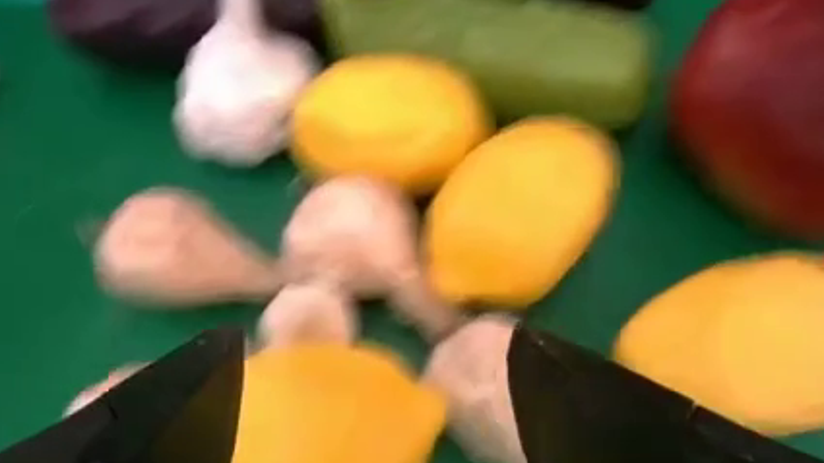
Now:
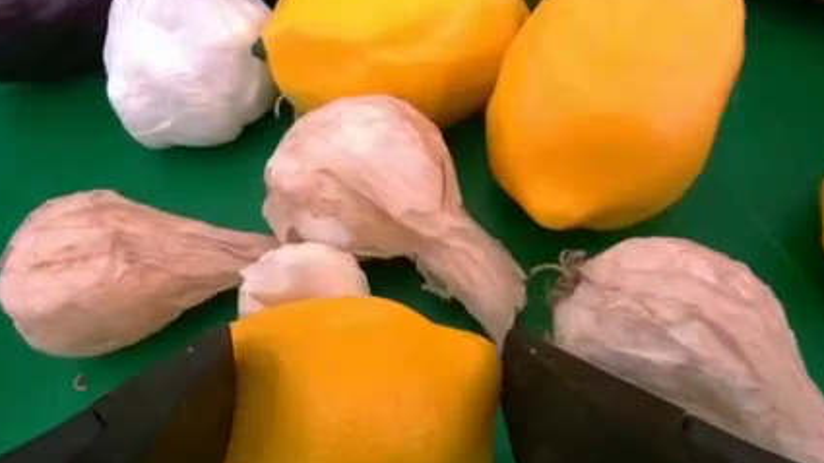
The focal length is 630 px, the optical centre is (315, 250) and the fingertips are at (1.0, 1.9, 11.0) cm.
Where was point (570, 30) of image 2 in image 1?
[493, 173]
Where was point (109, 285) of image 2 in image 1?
[171, 269]
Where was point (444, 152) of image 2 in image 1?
[408, 229]
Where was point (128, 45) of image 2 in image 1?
[201, 84]
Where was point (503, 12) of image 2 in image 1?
[459, 138]
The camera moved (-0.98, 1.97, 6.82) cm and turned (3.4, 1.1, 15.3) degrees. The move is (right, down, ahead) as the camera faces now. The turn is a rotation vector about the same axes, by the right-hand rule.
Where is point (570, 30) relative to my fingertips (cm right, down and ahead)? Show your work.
Same point in image 1: (493, 173)
Lens distortion: small
With the camera's turn undone = (493, 173) rotated by (-3.4, -1.1, -15.3) degrees = (458, 169)
Parallax in y = 169 - 30 = 139 px
Pixels from centre = 169 - 250 = -81 px
Depth = (focal length * move down - pixels from centre * move ahead) / parallax = (630 * 1.97 - (-81) * 6.82) / 139 = (1241.1 - (-552.42)) / 139 = 1793.52 / 139 = 12.9 cm
Right of the camera = (x - centre x) * depth / focal length = (570 - 315) * 12.9 / 630 = 5.2 cm
Down from the camera = (y - centre y) * depth / focal length = (30 - 250) * 12.9 / 630 = -4.5 cm
Offset = (right, down, depth) - fingertips = (5.2, -4.5, 12.9) - (1.0, 1.9, 11.0) = (4.2, -6.4, 1.9) cm
Between the fingers? no
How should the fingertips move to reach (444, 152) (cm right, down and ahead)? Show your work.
Same point in image 1: (408, 229)
Lens distortion: small
With the camera's turn undone = (408, 229) rotated by (-3.4, -1.1, -15.3) degrees = (392, 244)
Parallax in y = 244 - 152 = 92 px
Pixels from centre = 244 - 250 = -6 px
Depth = (focal length * move down - pixels from centre * move ahead) / parallax = (630 * 1.97 - (-6) * 6.82) / 92 = (1241.1 - (-40.92)) / 92 = 1282.02 / 92 = 13.9 cm
Right of the camera = (x - centre x) * depth / focal length = (444 - 315) * 13.9 / 630 = 2.8 cm
Down from the camera = (y - centre y) * depth / focal length = (152 - 250) * 13.9 / 630 = -2.2 cm
Offset = (right, down, depth) - fingertips = (2.8, -2.2, 13.9) - (1.0, 1.9, 11.0) = (1.8, -4.1, 2.9) cm
Between the fingers? no
